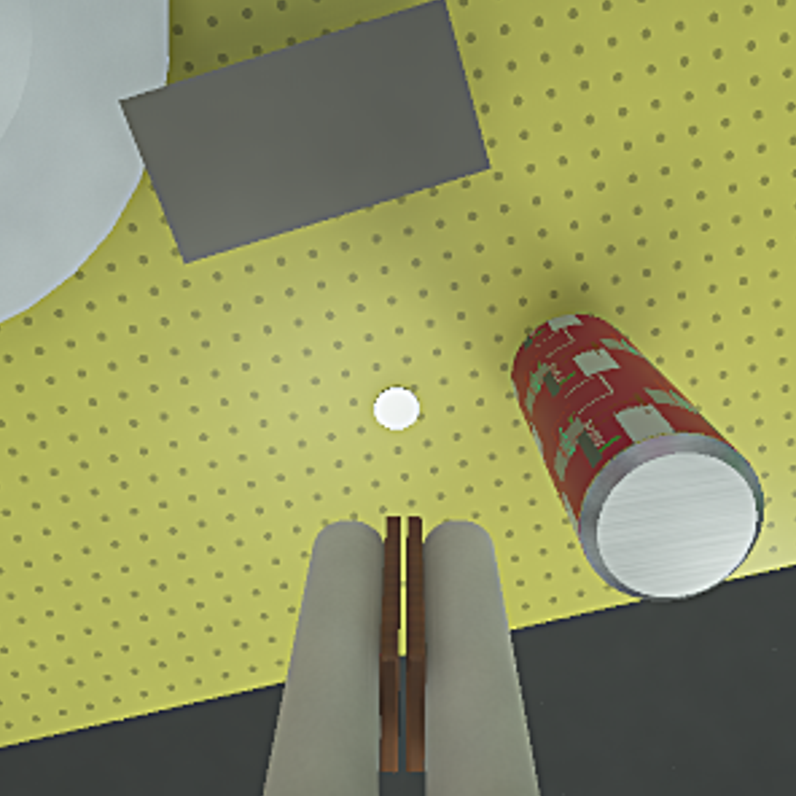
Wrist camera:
### What's the lateral misalignment of the coin relative to the jaws? Reply in plain English.
Probably 0.004 meters left.

### Required end-effector translation to the block? Reply in plain English.
Looks like 0.028 meters left, 0.063 meters up and 0.135 meters forward.

### Tool tip moves 0.1 meters along its heading. Still short of the can afterwards?
No.

### Does the hand's line of travel pass the can at a distance of 0.048 meters or less?
No.

### distance gripper fingertips→the spot at pixel (566, 410)? Reply in plain English.
That's about 0.140 meters.

### How much more must the gripper move forward for its fingers to be level with the coin? Reply in plain English.
About 0.207 meters along the axis.

